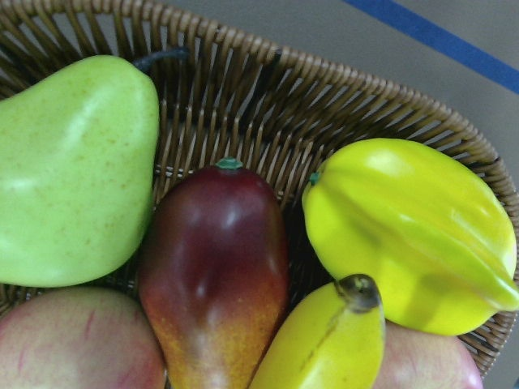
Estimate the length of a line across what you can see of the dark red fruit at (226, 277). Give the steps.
True size: about 6.1 cm
Endpoints: (138, 277), (287, 277)
Size in pixels = 287 - 138 = 149 px
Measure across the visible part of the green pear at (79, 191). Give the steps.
True size: about 7.7 cm
Endpoints: (79, 61), (79, 284)
Size in pixels = 284 - 61 = 223 px
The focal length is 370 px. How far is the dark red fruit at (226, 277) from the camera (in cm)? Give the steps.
Depth = focal length * true size / size in pixels = 370 * 6.1 / 149 = 15.1 cm
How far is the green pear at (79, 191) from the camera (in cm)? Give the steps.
Depth = focal length * true size / size in pixels = 370 * 7.7 / 223 = 12.8 cm
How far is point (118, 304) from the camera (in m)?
0.162
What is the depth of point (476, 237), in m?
0.144
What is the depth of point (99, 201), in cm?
12.4
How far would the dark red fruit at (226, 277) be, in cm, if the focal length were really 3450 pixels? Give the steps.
Depth = focal length * true size / size in pixels = 3450 * 6.1 / 149 = 141.2 cm
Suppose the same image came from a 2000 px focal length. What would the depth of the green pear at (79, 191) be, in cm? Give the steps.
Depth = focal length * true size / size in pixels = 2000 * 7.7 / 223 = 69.1 cm
